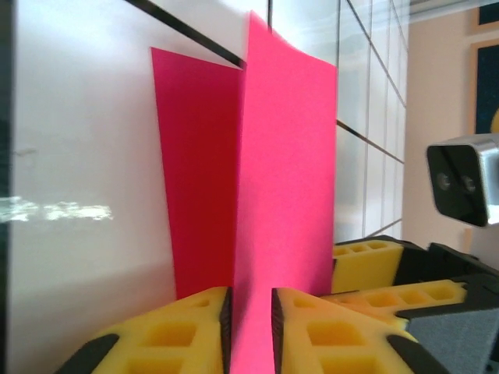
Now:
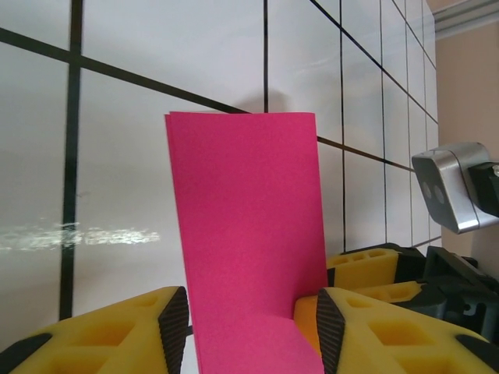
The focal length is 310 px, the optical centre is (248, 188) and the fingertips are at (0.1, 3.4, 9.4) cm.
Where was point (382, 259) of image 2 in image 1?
[385, 252]
